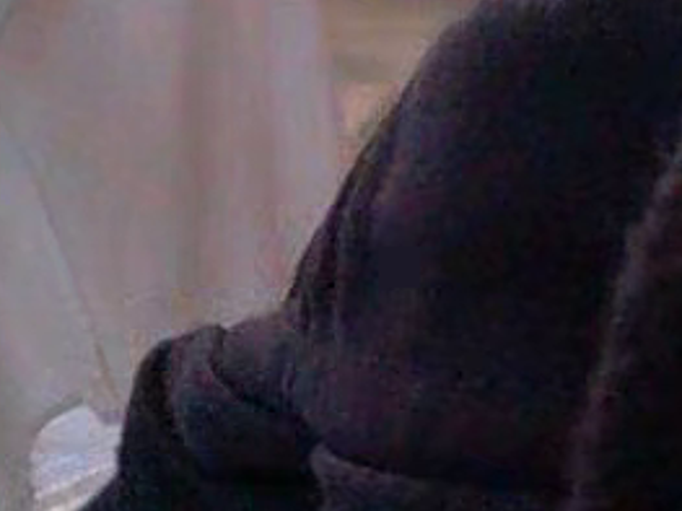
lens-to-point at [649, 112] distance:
5.8 cm
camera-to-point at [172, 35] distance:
77.7 cm
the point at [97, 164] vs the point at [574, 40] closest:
the point at [574, 40]
